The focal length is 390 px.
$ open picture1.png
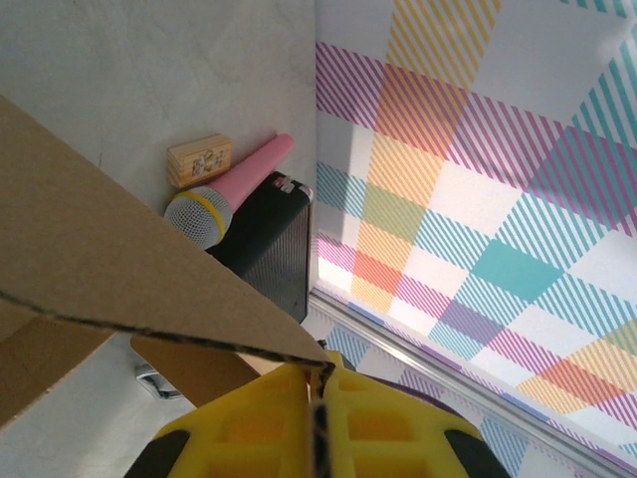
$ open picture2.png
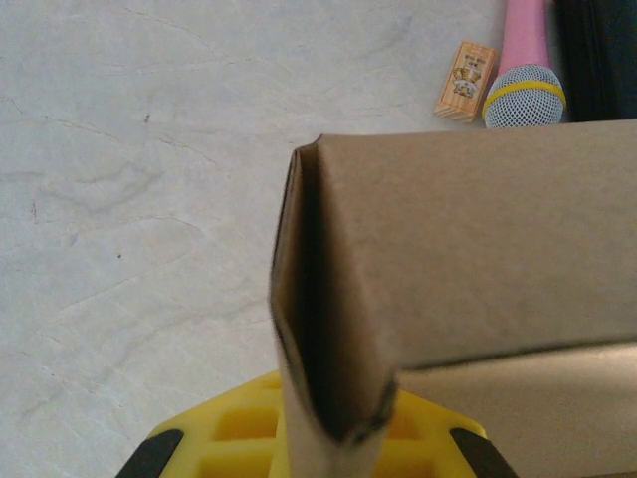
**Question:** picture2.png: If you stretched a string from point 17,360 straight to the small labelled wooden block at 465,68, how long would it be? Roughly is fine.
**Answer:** 400 mm

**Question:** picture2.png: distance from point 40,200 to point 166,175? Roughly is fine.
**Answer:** 103 mm

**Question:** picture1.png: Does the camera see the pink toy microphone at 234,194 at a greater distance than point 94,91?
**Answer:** yes

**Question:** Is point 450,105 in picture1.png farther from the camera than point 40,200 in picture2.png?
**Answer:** yes

